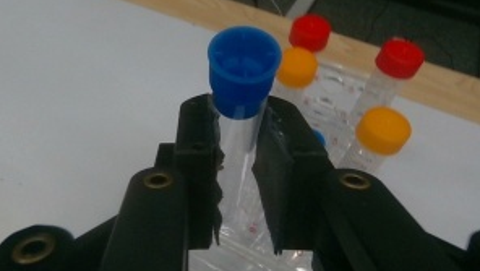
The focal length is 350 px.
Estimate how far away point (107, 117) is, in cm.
30.6
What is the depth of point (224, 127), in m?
0.085
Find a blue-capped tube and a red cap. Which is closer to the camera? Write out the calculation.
Blue-capped tube: at (245, 54), depth ≈ 7.2 cm
Red cap: at (308, 33), depth ≈ 18.8 cm
Compare the depths: 7.2 < 18.8
Closer to the camera: blue-capped tube
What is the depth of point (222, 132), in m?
0.087
